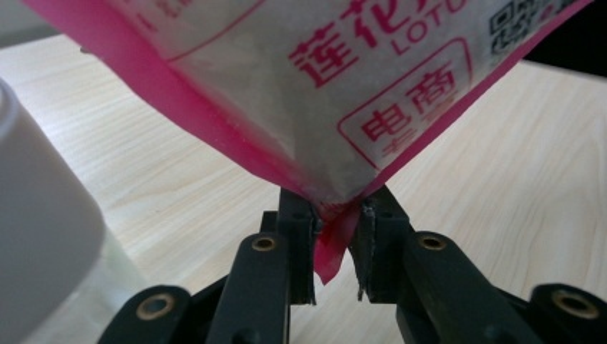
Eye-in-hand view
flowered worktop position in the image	no flowered worktop visible
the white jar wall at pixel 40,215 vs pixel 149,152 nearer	the white jar wall at pixel 40,215
